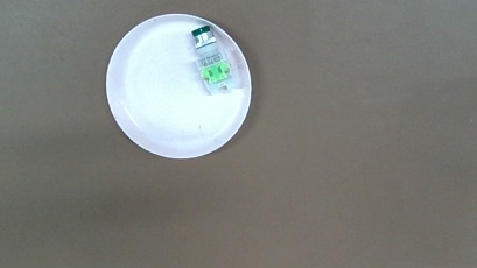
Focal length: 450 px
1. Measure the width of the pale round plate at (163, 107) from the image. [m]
Just about 0.186m.
